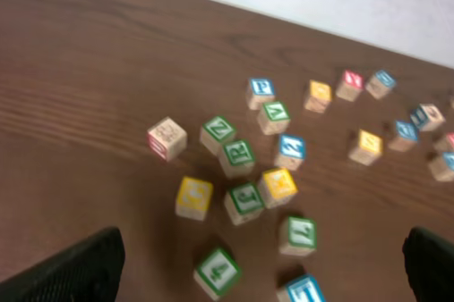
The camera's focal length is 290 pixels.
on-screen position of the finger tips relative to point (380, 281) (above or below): above
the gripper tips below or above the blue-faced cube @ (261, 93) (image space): below
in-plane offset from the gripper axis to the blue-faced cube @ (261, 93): 0.1cm to the left, then 4.1cm down
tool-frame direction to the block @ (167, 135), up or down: down
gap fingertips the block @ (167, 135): 24.9cm
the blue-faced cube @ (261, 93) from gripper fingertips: 31.0cm
